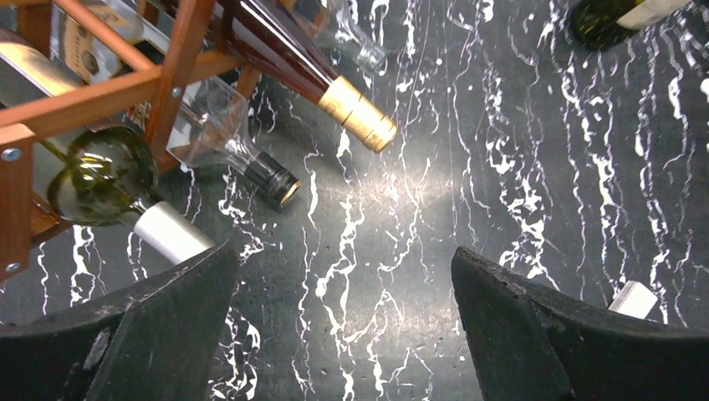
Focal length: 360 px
> Is a rightward sweep from the image centre the one that risks meeting the wine rack @ x=100, y=92?
no
> If every pixel's x were replaced by width minus x, which side would the wine rack @ x=100, y=92 land on, right or left?
right
